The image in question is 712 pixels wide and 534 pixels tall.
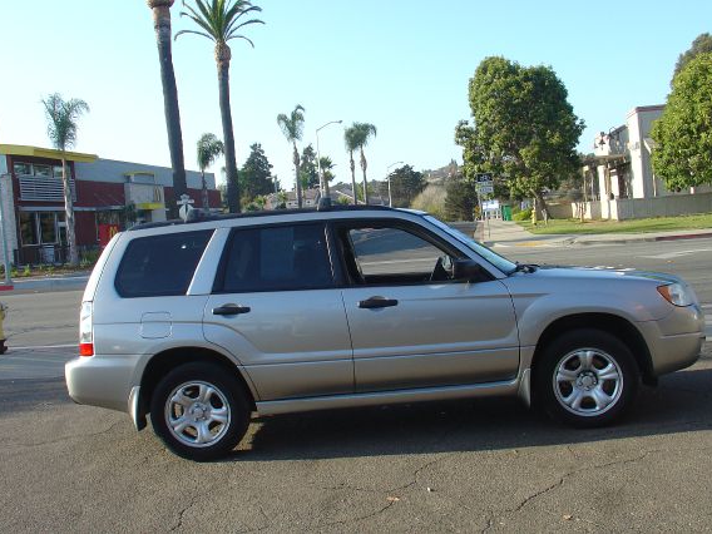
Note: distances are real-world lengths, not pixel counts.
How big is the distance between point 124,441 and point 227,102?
2376 centimetres

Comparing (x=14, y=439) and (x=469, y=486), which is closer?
(x=469, y=486)

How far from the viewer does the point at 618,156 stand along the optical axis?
4425cm

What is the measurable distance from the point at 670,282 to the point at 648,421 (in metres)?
1.08

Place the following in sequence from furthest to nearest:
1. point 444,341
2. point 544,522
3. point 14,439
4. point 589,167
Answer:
point 589,167
point 14,439
point 444,341
point 544,522

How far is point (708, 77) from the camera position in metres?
32.7

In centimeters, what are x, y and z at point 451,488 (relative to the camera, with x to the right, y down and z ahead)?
(60, 139, 445)

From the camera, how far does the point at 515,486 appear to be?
438 centimetres

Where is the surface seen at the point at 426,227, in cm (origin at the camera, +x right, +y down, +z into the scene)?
(55, -30, 543)

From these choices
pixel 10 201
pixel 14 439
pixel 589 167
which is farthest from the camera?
pixel 589 167

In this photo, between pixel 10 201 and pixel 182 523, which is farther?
pixel 10 201

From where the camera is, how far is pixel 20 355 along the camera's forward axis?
10507mm

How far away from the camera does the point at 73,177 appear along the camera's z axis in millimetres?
44000

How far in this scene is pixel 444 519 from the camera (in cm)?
402

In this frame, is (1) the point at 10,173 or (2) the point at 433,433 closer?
(2) the point at 433,433

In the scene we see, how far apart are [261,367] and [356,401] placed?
741 millimetres

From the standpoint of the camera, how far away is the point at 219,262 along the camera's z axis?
17.5 ft

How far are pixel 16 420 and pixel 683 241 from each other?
22.3m

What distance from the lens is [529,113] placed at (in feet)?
139

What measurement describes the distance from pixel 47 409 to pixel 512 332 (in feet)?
16.0

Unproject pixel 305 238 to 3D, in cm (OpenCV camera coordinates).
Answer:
(-39, -22, 539)

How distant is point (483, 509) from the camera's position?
13.5 feet

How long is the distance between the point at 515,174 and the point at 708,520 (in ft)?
136
